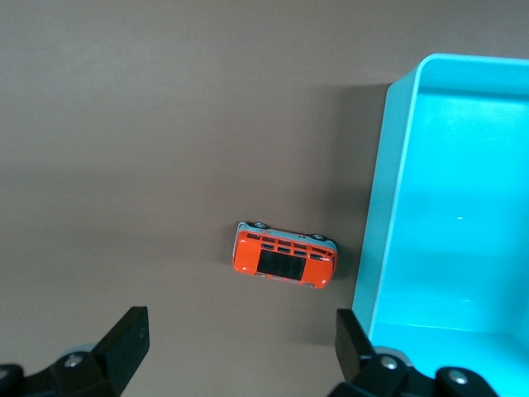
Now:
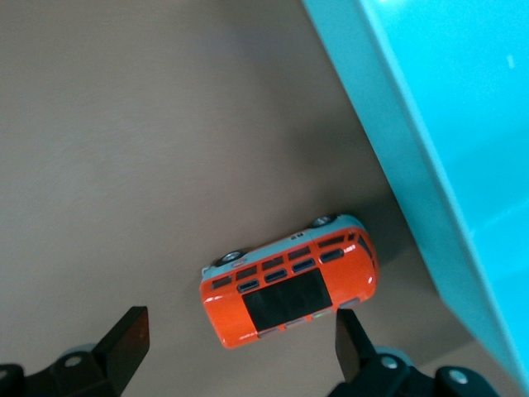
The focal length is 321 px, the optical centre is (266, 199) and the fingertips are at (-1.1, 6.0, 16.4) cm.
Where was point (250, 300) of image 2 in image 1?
[264, 254]
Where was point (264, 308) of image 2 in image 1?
[269, 262]
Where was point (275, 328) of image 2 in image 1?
[265, 275]
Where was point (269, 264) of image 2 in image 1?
[282, 242]
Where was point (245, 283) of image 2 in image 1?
[266, 244]
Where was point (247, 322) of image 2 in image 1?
[255, 263]
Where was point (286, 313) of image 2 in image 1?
[277, 270]
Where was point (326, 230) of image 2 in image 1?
[318, 243]
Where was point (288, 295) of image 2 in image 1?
[284, 263]
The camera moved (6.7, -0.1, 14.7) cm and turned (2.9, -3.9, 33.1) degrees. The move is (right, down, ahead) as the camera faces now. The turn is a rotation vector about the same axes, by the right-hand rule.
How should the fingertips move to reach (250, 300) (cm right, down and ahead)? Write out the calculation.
Match in image 1: (264, 254)
Lens distortion: small
Corrected for the turn = (264, 254) rotated by (-2.9, 3.9, -33.1) degrees = (320, 256)
Parallax in x = 320 - 250 = 70 px
Pixels from centre = 320 - 266 = 54 px
Depth = (focal length * move right - pixels from centre * move ahead) / parallax = (321 * 6.7 - 54 * 14.7) / 70 = (2150.7 - 793.8) / 70 = 1356.9 / 70 = 19.4 cm
Right of the camera = (x - centre x) * depth / focal length = (250 - 266) * 19.4 / 321 = -1.0 cm
Down from the camera = (y - centre y) * depth / focal length = (300 - 199) * 19.4 / 321 = 6.1 cm
From the fingertips = (right, down, depth) - fingertips = (-1.0, 6.1, 19.4) - (-1.1, 6.0, 16.4) = (0.1, 0.1, 3.0) cm
Would closing now pinch that exact spot? no
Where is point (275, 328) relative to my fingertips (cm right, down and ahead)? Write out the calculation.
Match in image 1: (265, 275)
Lens distortion: small
Corrected for the turn = (265, 275) rotated by (-2.9, 3.9, -33.1) degrees = (333, 274)
Parallax in x = 333 - 275 = 58 px
Pixels from centre = 333 - 266 = 67 px
Depth = (focal length * move right - pixels from centre * move ahead) / parallax = (321 * 6.7 - 67 * 14.7) / 58 = (2150.7 - 984.9) / 58 = 1165.8 / 58 = 20.1 cm
Right of the camera = (x - centre x) * depth / focal length = (275 - 266) * 20.1 / 321 = 0.6 cm
Down from the camera = (y - centre y) * depth / focal length = (328 - 199) * 20.1 / 321 = 8.1 cm
From the fingertips = (right, down, depth) - fingertips = (0.6, 8.1, 20.1) - (-1.1, 6.0, 16.4) = (1.7, 2.1, 3.7) cm
Would closing now pinch that exact spot? no
